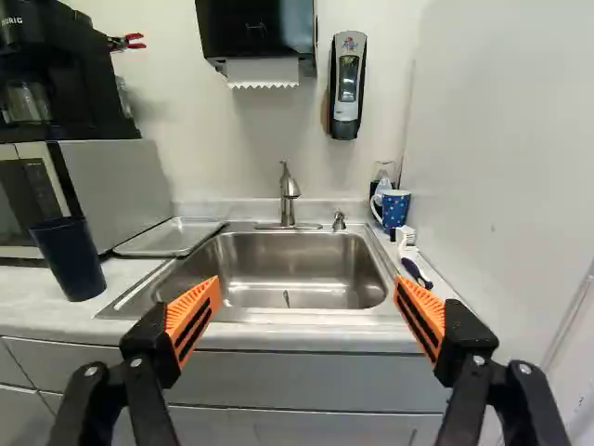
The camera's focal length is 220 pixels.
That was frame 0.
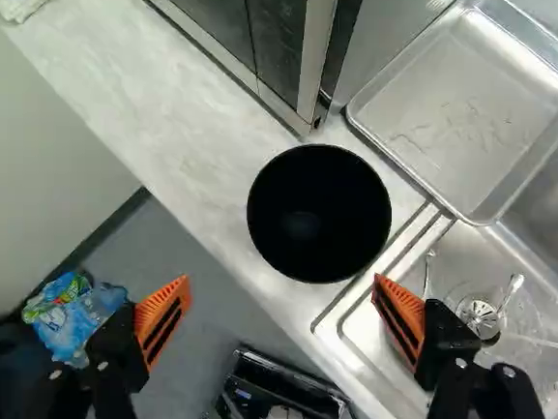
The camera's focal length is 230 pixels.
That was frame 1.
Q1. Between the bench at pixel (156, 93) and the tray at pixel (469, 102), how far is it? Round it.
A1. approximately 0.47 m

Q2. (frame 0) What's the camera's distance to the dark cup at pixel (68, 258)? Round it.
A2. approximately 0.43 m

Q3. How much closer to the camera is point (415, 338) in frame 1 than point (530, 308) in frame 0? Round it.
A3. 0.19 m

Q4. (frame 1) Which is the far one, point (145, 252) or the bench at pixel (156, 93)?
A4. point (145, 252)

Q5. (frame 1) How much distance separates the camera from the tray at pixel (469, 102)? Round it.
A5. approximately 0.34 m

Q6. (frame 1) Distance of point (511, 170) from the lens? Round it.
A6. approximately 0.32 m

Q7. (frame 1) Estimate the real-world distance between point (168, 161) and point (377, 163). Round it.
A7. approximately 0.31 m

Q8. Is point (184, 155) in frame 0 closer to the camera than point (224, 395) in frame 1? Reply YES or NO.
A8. NO

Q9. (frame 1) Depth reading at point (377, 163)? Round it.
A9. approximately 0.34 m

